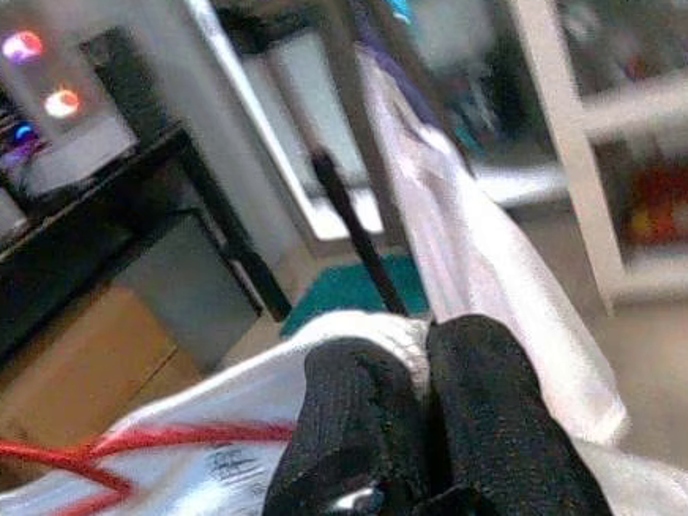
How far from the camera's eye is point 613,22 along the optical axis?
1.03 metres

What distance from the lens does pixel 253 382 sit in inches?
4.54

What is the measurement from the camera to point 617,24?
1.03 metres

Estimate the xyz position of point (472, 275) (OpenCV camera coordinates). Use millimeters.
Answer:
(106, 15, 524)

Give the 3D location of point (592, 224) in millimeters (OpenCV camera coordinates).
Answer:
(480, -63, 1220)

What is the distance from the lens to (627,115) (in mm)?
1071

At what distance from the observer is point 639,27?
1.02m

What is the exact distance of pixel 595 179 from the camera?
115.9 centimetres

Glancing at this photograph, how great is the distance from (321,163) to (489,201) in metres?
0.25

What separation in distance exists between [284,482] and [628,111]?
1.14 metres

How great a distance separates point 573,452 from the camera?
0.218 ft

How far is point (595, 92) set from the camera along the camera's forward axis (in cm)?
107.7

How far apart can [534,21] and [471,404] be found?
109.5 centimetres

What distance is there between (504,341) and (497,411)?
0.75 inches

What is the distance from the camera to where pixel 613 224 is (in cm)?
121.1

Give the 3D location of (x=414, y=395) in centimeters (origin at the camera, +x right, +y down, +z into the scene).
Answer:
(0.9, 1.7, 7.9)

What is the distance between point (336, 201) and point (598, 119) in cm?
60.1
